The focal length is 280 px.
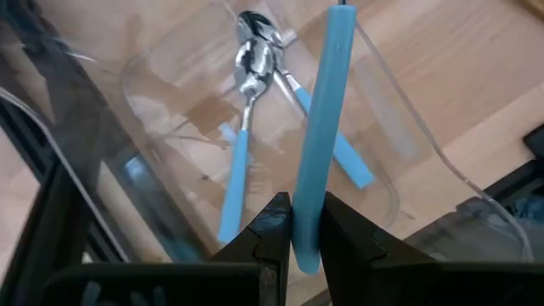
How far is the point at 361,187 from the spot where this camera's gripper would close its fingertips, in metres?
0.115

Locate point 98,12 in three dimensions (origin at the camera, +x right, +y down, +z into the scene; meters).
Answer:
(-0.150, -0.122, 0.233)

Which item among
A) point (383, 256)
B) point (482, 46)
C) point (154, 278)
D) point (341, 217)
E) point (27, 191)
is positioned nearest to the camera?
point (154, 278)

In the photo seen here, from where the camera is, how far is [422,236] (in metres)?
0.213

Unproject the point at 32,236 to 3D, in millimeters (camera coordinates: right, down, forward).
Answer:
(-115, 39, 130)

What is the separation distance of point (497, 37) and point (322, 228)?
0.218 meters

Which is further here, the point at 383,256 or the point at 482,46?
the point at 482,46

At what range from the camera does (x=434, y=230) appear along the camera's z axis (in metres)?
0.212

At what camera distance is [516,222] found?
8.10 inches

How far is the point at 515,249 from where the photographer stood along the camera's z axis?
0.680 feet

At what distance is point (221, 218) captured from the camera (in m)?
0.225

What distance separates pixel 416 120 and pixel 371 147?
0.128 ft

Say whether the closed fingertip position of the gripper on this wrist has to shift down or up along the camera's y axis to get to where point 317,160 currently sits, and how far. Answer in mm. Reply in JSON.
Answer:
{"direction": "up", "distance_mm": 18}

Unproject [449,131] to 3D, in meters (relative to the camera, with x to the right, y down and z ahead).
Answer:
(0.133, -0.019, 0.208)

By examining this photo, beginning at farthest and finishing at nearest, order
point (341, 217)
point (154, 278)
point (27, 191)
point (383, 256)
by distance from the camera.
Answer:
point (27, 191), point (341, 217), point (383, 256), point (154, 278)

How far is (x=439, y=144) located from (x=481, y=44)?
0.261ft

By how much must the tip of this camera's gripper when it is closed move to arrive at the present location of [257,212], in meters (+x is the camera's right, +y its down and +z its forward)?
(-0.024, 0.026, 0.113)

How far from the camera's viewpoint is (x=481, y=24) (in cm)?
20.2

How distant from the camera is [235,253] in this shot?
58 millimetres

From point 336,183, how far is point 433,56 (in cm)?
12.1

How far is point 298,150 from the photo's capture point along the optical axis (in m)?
0.217

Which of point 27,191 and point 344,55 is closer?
point 344,55

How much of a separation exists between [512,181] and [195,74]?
259mm

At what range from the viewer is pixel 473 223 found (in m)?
0.209

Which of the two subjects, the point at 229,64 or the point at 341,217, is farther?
the point at 229,64

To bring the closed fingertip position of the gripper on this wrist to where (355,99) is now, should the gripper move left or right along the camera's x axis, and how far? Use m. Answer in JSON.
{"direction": "right", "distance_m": 0.053}

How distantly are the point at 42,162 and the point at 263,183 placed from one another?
0.596 feet
